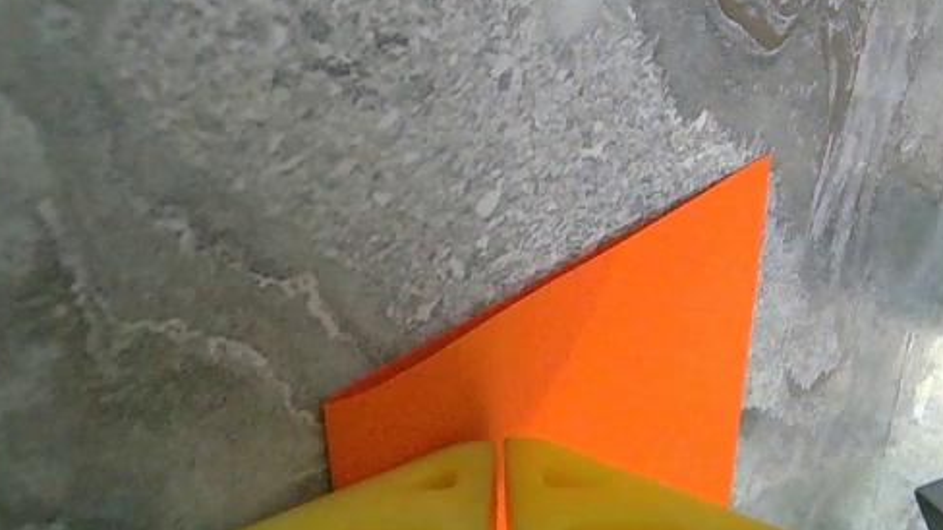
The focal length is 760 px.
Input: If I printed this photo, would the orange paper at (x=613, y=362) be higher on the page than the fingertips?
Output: Yes.
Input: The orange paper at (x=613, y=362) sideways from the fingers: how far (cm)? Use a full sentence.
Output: I need to move sideways to line up with the orange paper at (x=613, y=362), and the move is 1.8 cm right.
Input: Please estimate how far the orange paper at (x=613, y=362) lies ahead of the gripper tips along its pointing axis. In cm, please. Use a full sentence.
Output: In the pointing direction, the distance still to close between the jaws and the orange paper at (x=613, y=362) is 2.1 cm.
